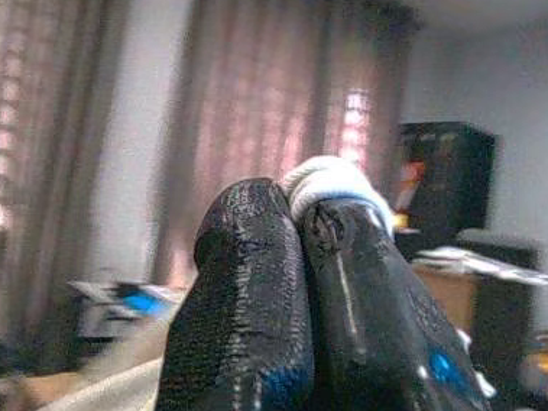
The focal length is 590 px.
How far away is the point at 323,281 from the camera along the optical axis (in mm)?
73

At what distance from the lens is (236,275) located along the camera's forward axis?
67 mm

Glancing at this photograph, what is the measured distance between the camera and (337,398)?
63mm

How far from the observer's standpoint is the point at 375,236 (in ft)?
0.250

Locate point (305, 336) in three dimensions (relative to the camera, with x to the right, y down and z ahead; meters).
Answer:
(0.003, 0.014, 0.064)

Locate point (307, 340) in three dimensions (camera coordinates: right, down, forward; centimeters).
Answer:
(0.3, 1.4, 6.4)

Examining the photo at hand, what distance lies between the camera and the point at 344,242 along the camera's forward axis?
0.075m

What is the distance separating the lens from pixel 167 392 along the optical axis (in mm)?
61

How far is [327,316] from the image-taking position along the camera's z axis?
6.8 cm

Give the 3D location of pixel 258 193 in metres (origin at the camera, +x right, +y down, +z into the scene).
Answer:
(-0.002, -0.002, 0.084)

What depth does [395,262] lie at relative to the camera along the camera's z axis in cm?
7.3

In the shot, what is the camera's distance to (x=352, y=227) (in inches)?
3.05
